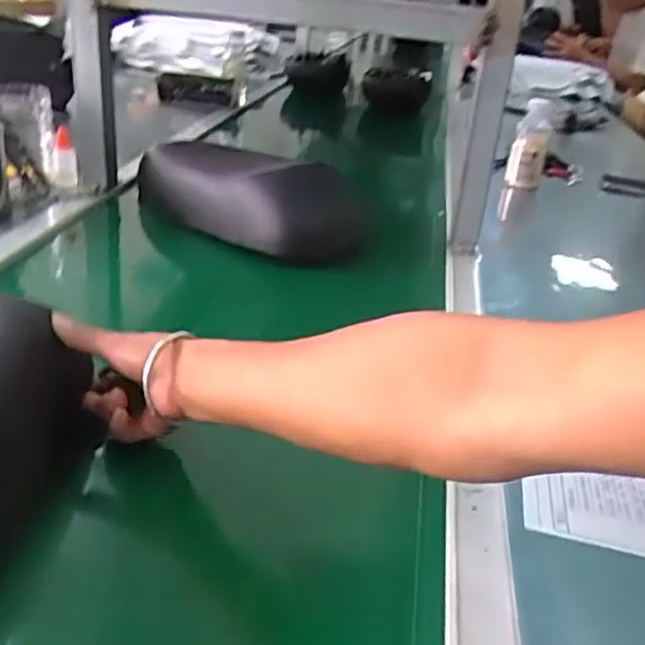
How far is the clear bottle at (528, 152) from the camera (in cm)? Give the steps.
Opposite edges: (531, 99), (505, 220)
True size: about 23.7 cm
Size in the image = sqrt((531 - 505)^2 + (220 - 99)^2) = 124 px
Focal length: about 680 px
Depth = focal length * true size / size in the image = 680 * 23.7 / 124 = 130.0 cm
